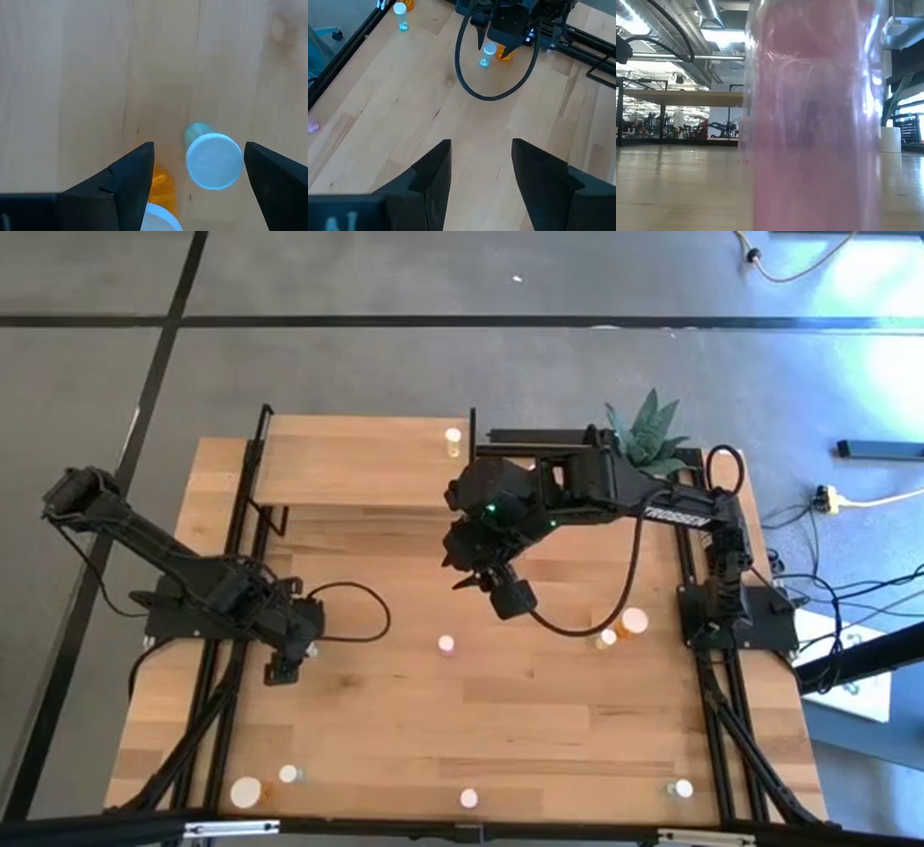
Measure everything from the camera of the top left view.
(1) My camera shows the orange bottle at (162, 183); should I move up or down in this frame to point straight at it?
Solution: Down, in the image.
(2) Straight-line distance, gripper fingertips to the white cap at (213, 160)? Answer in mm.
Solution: 16 millimetres from the fingertips.
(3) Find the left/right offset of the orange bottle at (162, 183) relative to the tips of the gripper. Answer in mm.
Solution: Probably 23 millimetres to the left.
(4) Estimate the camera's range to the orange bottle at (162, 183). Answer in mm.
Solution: It's about 153 millimetres away.
